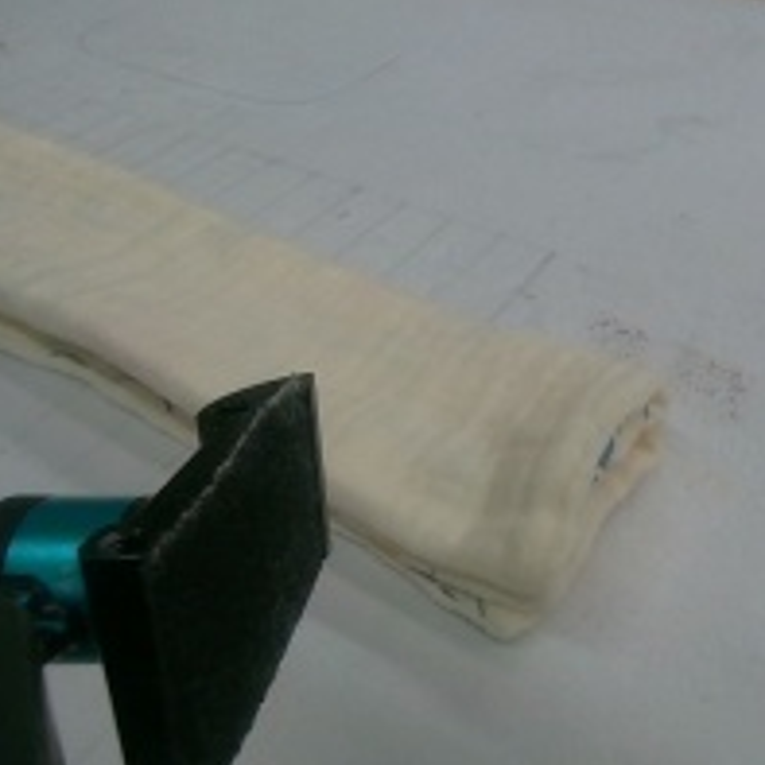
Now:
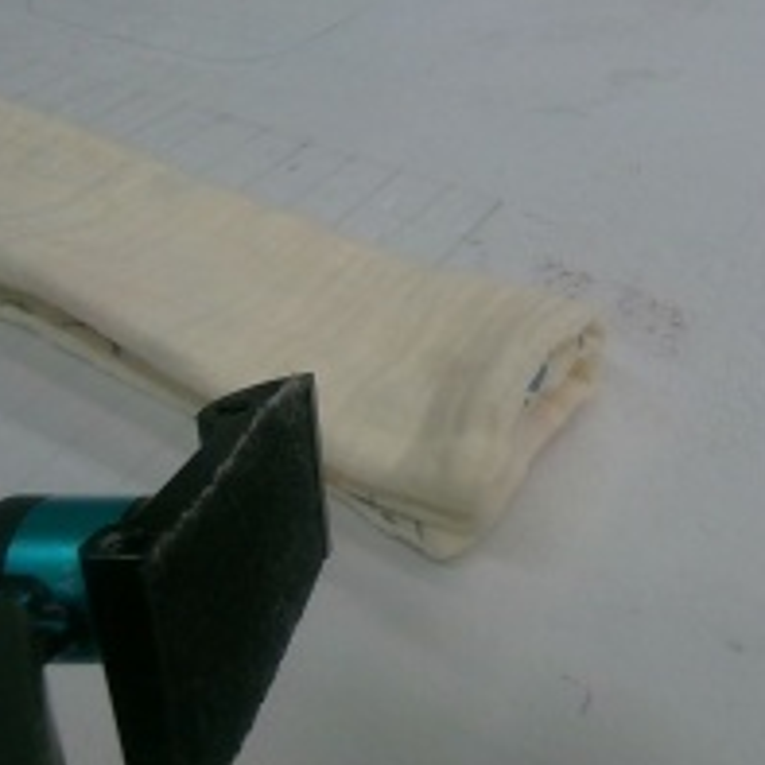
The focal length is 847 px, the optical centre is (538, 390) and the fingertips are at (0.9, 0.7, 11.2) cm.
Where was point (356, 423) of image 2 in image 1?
[417, 495]
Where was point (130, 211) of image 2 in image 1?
[183, 262]
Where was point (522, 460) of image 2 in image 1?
[586, 535]
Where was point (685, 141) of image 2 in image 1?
[737, 191]
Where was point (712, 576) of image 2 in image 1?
out of view
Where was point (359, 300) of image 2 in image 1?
[416, 361]
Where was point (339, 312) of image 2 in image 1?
[396, 373]
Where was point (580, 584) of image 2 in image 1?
[647, 668]
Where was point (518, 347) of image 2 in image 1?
[584, 417]
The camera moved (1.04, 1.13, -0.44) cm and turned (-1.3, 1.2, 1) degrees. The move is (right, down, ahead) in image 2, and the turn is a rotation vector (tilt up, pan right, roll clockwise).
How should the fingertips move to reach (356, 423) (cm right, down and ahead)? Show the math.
In image 1: (417, 495)
Lens distortion: small
With the camera's turn undone = (417, 495) rotated by (1.3, -1.2, -1) degrees = (401, 478)
Shift in y = 478 - 423 = 55 px
Pixels from centre = 478 - 390 = 88 px
Depth = (focal length · move down - pixels from centre · move ahead) / shift = (847 · 1.13 - 88 · (-0.44)) / 55 = (957.11 - (-38.72)) / 55 = 995.83 / 55 = 18.1 cm
Right of the camera = (x - centre x) · depth / focal length = (356 - 538) · 18.1 / 847 = -3.9 cm
Down from the camera = (y - centre y) · depth / focal length = (423 - 390) · 18.1 / 847 = 0.7 cm
From the fingertips = (right, down, depth) - fingertips = (-3.9, 0.7, 18.1) - (0.9, 0.7, 11.2) = (-4.8, 0.0, 6.9) cm
Is that point where the fingertips would close? no
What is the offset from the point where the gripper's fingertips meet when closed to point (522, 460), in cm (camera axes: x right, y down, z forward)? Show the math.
In image 1: (586, 535)
Lens distortion: small
With the camera's turn undone = (586, 535) rotated by (1.3, -1.2, -1) degrees = (570, 514)
Shift in y = 514 - 460 = 54 px
Pixels from centre = 514 - 390 = 124 px
Depth = (focal length · move down - pixels from centre · move ahead) / shift = (847 · 1.13 - 124 · (-0.44)) / 54 = (957.11 - (-54.56)) / 54 = 1011.67 / 54 = 18.7 cm
Right of the camera = (x - centre x) · depth / focal length = (522 - 538) · 18.7 / 847 = -0.4 cm
Down from the camera = (y - centre y) · depth / focal length = (460 - 390) · 18.7 / 847 = 1.5 cm
From the fingertips = (right, down, depth) - fingertips = (-0.4, 1.5, 18.7) - (0.9, 0.7, 11.2) = (-1.3, 0.8, 7.5) cm
Is that point where the fingertips would close? no
